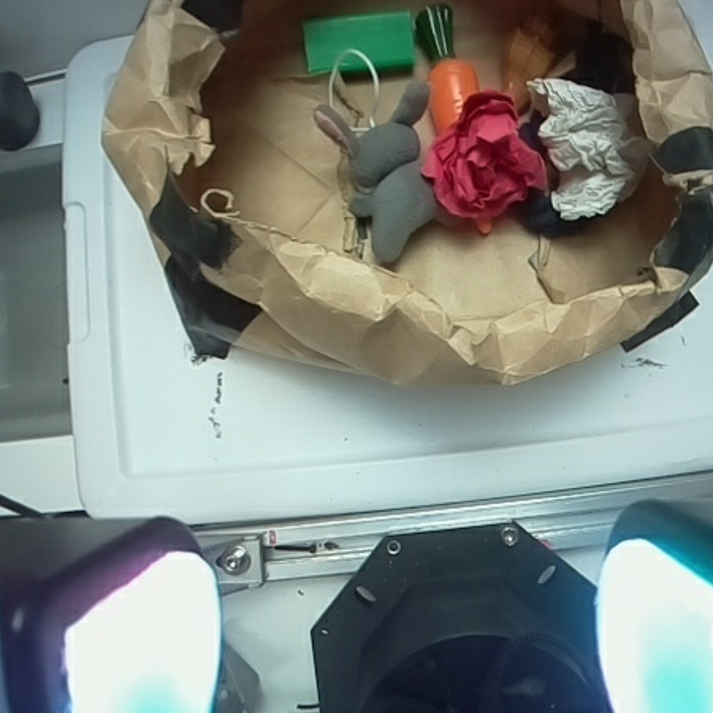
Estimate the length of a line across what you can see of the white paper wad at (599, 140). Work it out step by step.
Physical size ≈ 4.3 cm
Endpoints: (549, 151), (634, 134)
Size in pixels = √((634 - 549)² + (151 - 134)²) = 87 px
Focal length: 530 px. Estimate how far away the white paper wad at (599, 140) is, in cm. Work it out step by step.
Depth = focal length × physical size / size in pixels = 530 × 4.3 / 87 = 26.2 cm
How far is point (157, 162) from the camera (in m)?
0.200
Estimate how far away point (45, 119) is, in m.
0.312
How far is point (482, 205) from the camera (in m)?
0.261
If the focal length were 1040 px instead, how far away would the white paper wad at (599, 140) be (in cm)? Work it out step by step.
Depth = focal length × physical size / size in pixels = 1040 × 4.3 / 87 = 51.4 cm
